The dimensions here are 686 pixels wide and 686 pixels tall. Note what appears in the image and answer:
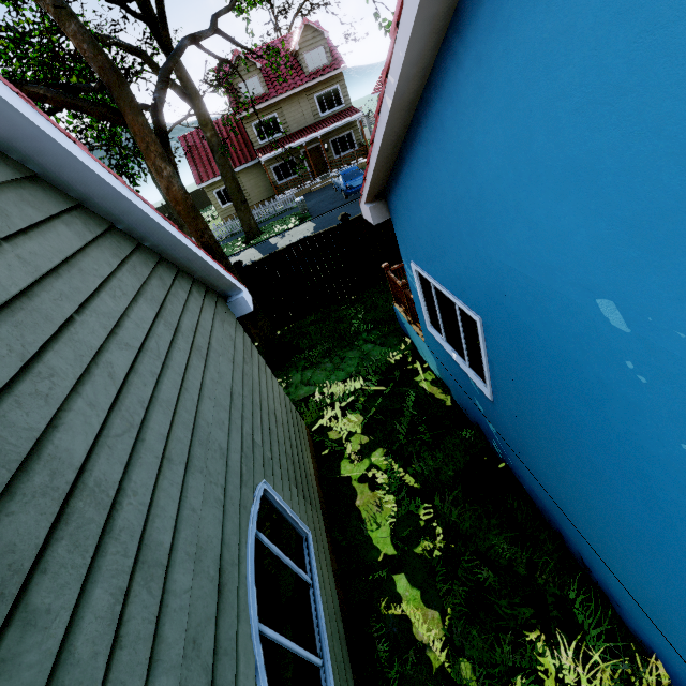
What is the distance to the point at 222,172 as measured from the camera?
19.7 meters

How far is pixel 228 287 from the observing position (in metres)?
5.30

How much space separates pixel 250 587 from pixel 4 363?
2.24 metres

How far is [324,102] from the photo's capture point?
83.4 ft

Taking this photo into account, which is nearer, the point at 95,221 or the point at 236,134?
the point at 95,221

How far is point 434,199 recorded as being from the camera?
12.1 feet

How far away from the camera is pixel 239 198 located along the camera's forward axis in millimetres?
20594

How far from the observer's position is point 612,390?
230 centimetres

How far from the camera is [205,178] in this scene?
2655 centimetres

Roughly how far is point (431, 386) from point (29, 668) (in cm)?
699

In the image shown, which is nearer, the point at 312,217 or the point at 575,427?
the point at 575,427

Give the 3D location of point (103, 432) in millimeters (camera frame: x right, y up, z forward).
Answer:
(-1383, -517, 1979)

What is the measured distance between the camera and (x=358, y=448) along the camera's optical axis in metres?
6.72

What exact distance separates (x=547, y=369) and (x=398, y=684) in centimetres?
399

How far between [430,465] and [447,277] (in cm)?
321

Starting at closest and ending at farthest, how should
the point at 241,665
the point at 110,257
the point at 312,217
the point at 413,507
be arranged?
1. the point at 241,665
2. the point at 110,257
3. the point at 413,507
4. the point at 312,217

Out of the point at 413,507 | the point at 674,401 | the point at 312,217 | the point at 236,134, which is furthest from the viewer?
the point at 312,217

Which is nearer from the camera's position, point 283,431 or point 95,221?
point 95,221

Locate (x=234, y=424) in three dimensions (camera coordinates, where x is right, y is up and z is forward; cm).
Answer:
(-118, -89, 371)

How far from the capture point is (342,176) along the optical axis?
21906 mm

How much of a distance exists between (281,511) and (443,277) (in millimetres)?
3495

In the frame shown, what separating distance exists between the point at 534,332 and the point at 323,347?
707 cm

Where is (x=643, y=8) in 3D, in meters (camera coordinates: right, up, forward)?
(1.10, 1.23, 1.26)
